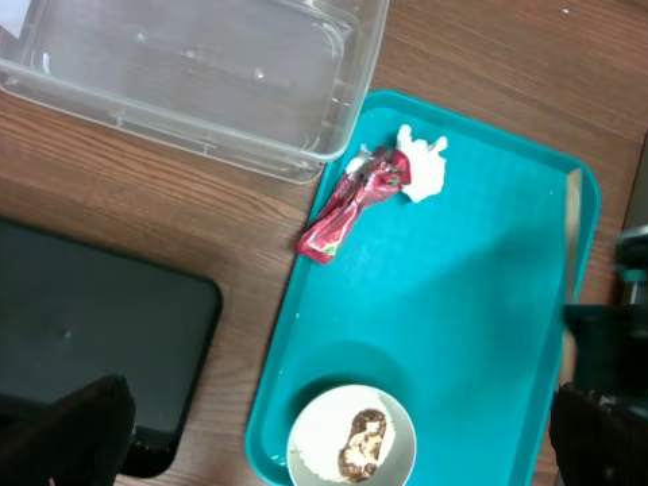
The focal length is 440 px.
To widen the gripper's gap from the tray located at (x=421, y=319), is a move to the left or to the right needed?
Left.
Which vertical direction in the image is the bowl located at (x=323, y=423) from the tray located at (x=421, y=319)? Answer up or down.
Down.
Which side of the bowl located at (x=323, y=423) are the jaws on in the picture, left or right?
Right.
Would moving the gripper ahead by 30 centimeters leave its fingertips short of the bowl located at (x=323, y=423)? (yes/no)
No.
